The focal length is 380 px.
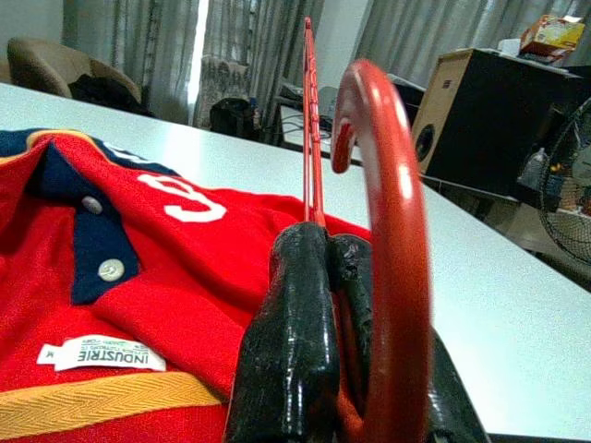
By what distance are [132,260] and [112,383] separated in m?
0.084

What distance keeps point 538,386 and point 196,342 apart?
0.233 metres

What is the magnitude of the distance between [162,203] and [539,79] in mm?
1080

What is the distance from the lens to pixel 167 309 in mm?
199

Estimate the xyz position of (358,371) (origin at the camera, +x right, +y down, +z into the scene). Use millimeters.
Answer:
(11, 27, 65)

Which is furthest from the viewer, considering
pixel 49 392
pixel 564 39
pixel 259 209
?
pixel 564 39

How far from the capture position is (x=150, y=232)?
0.230 meters

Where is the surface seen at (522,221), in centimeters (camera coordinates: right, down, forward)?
(66.2, 1.0, 108.3)

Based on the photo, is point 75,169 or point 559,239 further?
point 559,239

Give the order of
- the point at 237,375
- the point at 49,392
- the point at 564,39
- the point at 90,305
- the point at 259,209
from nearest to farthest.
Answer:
the point at 237,375 < the point at 49,392 < the point at 90,305 < the point at 259,209 < the point at 564,39

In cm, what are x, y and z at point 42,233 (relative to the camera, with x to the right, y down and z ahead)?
(-15.2, 0.9, 22.3)

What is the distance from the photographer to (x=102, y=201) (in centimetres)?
24.1

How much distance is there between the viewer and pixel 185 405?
16.0 cm

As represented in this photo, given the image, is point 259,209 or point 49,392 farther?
point 259,209

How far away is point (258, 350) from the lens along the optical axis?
2.42 inches

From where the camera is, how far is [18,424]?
139 mm

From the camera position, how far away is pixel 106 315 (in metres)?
0.196

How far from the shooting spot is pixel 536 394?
24.4 centimetres

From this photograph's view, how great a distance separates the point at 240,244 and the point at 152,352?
92mm

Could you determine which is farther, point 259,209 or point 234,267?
point 259,209

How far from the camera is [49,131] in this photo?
0.276 meters

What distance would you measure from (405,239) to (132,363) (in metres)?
0.156

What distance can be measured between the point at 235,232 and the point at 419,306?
20.8cm
